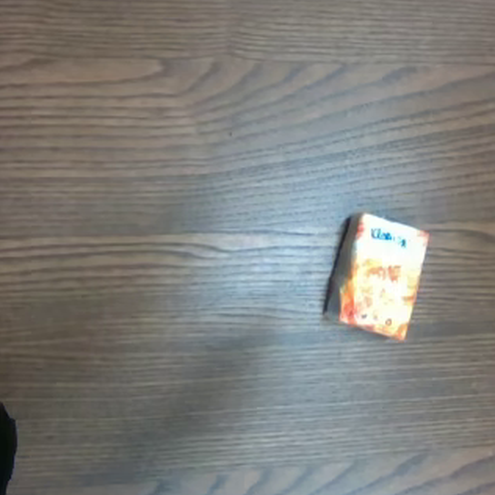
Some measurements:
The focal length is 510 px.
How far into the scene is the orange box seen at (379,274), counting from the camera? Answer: Around 33.5 cm.
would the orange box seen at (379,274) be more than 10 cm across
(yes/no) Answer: No.
